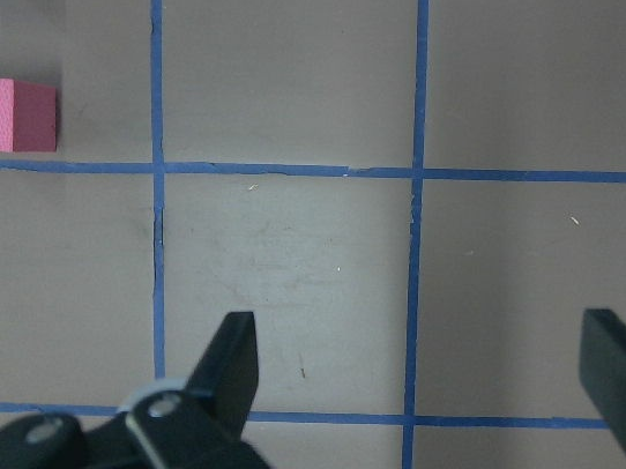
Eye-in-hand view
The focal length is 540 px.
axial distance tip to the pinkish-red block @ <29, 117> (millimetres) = 311
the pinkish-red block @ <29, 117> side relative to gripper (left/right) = left
